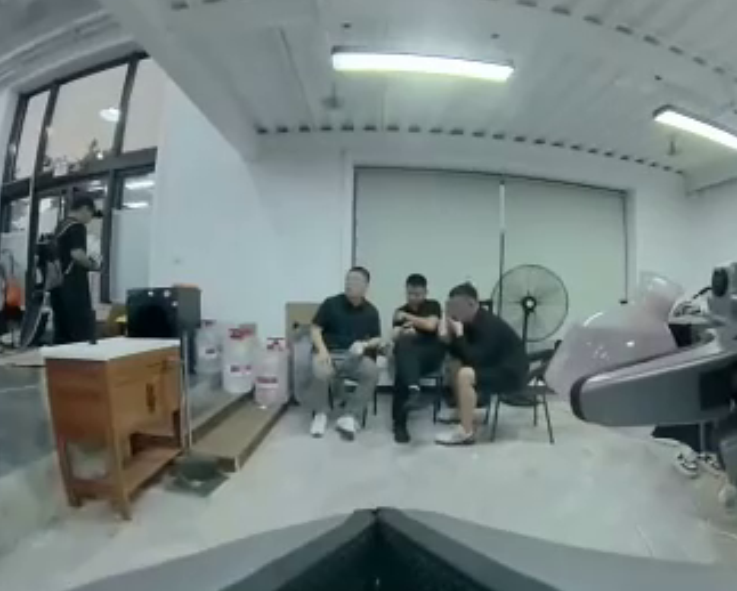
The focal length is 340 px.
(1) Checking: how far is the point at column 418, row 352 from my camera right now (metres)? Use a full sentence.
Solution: From where the picture was taken, the point at column 418, row 352 is about 2.6 m away.
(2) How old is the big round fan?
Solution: I can't tell the fan's age just from looking at it.
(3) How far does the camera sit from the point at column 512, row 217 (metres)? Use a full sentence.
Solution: The distance between the lens and the point at column 512, row 217 is 3.8 m.
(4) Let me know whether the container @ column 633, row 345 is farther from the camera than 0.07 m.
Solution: yes
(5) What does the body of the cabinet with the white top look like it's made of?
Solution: It looks like it's made of brown wood.
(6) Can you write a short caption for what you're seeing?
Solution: Three people in dark shirts sit on chairs in a white-walled room while another person stands near the windows.
